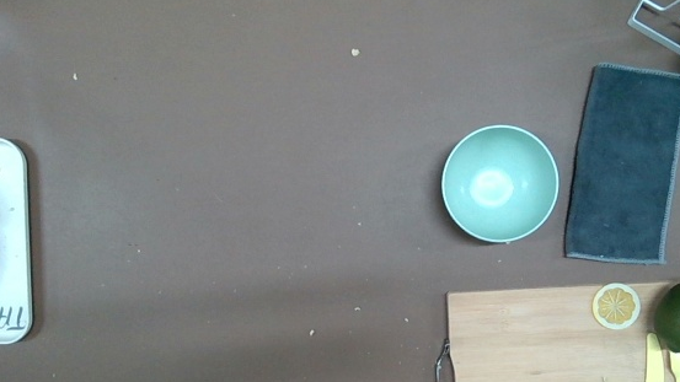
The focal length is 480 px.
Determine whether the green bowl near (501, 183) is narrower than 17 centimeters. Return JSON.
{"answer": true}
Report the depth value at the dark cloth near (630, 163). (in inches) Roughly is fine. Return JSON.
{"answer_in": 23}
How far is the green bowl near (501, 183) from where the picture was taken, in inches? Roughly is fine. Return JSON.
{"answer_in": 23}
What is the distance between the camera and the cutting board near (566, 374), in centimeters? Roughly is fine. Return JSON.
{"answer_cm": 59}
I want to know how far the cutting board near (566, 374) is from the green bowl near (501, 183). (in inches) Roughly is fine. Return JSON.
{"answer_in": 10}
